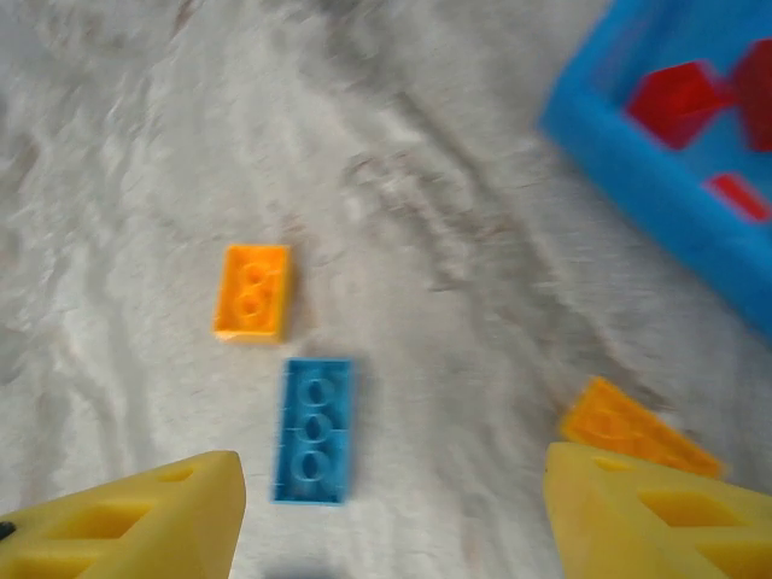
Say someone nudges the small orange brick located at 253,292 straight away from the middle of the picture. Would it slide right or left?
left
Would someone who claims the small orange brick located at 253,292 lies left of the image centre be mistaken?
no
